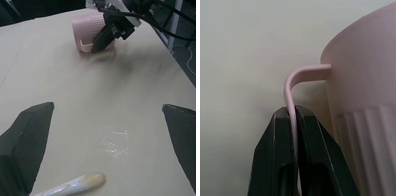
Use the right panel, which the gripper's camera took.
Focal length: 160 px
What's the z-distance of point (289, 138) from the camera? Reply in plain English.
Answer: The depth at point (289, 138) is 2.4 inches.
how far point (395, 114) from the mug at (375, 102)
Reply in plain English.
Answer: Going straight from point (395, 114) to the mug at (375, 102) covers 0.3 inches.
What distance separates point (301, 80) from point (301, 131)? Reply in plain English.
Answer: Measured in 3D, the distance from point (301, 80) to point (301, 131) is 1.5 inches.
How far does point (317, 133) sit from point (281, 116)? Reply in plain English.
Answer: In the real scene, point (281, 116) and point (317, 133) are separated by 0.7 inches, point to point.
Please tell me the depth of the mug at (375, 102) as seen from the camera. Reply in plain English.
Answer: Relative to the camera, the mug at (375, 102) sits at a depth of 2.8 inches.
